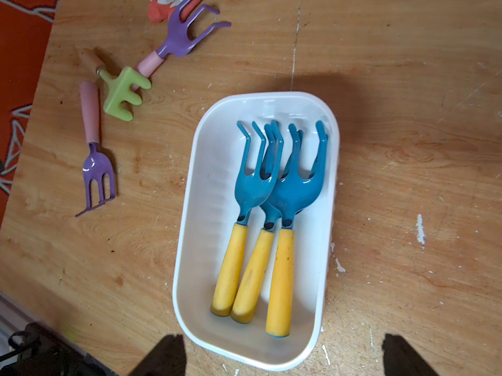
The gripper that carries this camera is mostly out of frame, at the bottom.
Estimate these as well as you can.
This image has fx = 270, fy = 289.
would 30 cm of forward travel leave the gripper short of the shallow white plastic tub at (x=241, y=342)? No.
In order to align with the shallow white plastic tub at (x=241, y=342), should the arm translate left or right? left
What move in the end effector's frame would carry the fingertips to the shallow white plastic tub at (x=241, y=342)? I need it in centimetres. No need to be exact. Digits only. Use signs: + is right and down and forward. -5, 16, 12
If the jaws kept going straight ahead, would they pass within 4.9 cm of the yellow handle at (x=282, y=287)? No.
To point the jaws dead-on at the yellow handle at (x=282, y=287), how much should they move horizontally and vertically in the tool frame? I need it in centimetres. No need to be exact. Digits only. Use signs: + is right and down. -1, 11
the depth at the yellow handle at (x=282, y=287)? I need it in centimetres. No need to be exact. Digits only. 28
